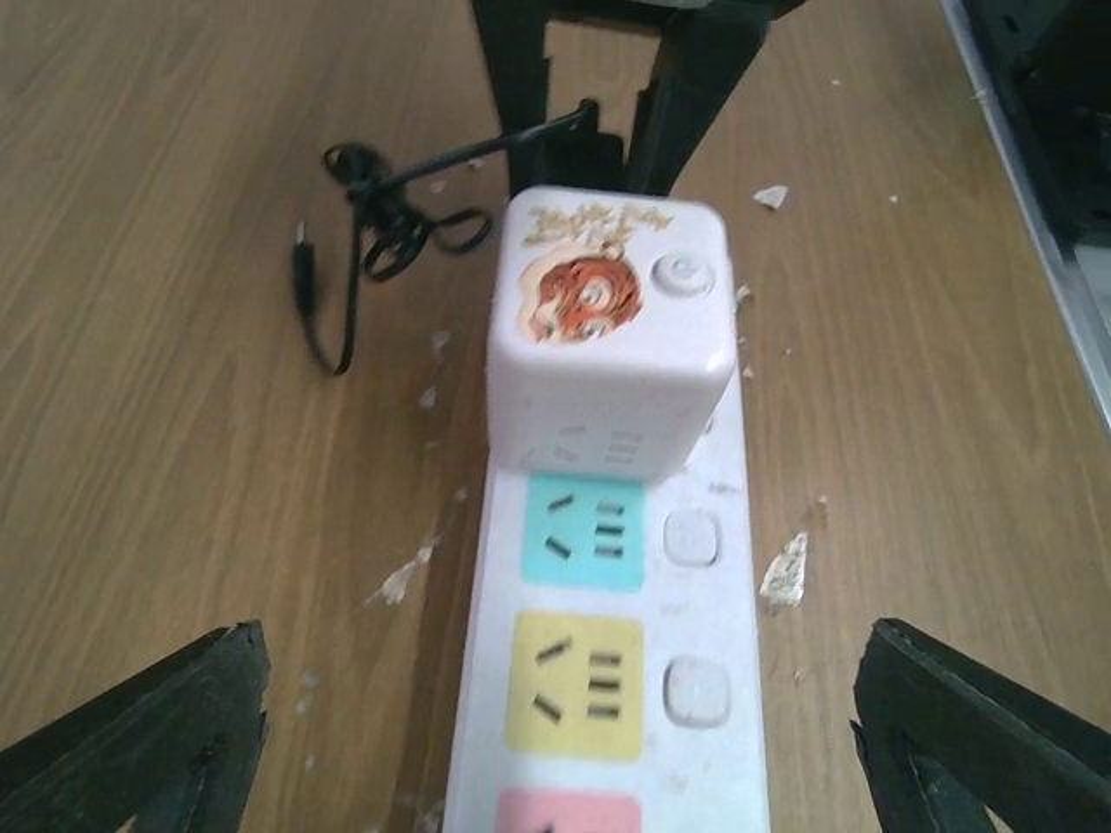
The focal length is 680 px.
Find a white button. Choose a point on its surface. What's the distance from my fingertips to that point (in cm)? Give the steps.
Where the fingertips would meet: pixel (558, 667), depth ≈ 9.5 cm
White button: pixel (696, 684), depth ≈ 17.0 cm
Forward = object depth - fingertip depth = 17.0 - 9.5 = 7.5 cm
Right of the fingertips ≈ 3.5 cm
Down from the fingertips ≈ 3.1 cm
Total distance = √(forward² + right² + down²) = √(7.5² + 3.5² + 3.1²) = 8.8 cm
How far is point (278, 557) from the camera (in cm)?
21.1
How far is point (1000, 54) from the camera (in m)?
0.366
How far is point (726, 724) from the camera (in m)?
0.166
